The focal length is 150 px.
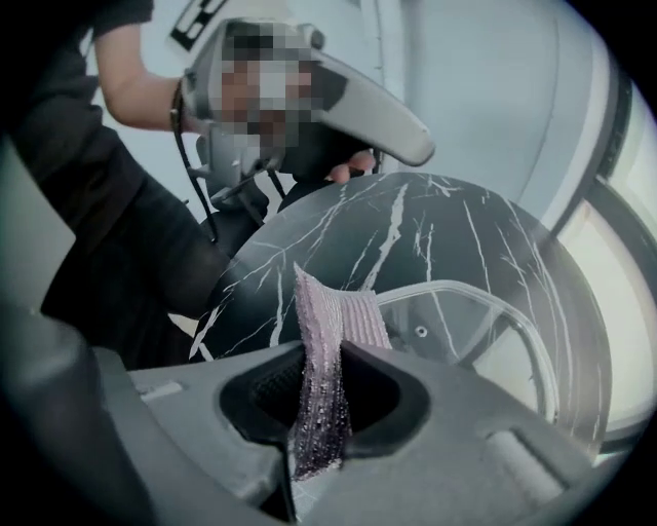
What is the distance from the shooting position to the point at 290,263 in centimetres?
21.1

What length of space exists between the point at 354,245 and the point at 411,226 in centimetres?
10.1

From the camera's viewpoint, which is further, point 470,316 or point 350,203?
point 350,203

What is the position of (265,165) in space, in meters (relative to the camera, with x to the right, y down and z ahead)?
(-0.050, -0.075, 0.103)

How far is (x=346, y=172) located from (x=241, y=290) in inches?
7.53

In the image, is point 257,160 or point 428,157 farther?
point 257,160

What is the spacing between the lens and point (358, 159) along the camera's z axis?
0.099m

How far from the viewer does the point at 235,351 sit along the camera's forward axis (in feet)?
0.464

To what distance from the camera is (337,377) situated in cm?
8.6

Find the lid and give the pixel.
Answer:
(482, 339)

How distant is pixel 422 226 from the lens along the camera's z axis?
22.6 cm

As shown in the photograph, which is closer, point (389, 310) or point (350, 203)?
point (389, 310)

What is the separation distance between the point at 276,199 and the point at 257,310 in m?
1.020

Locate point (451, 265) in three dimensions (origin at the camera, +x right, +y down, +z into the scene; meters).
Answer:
(0.160, 0.004, 0.174)

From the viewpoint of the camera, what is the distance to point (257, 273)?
0.207m

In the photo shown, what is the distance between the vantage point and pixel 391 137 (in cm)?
6.6

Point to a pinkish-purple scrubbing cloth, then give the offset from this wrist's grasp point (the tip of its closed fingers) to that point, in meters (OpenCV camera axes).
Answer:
[326,360], offset (0.005, 0.005, -0.023)

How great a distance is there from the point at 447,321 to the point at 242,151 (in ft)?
0.770

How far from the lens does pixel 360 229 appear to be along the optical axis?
0.236m
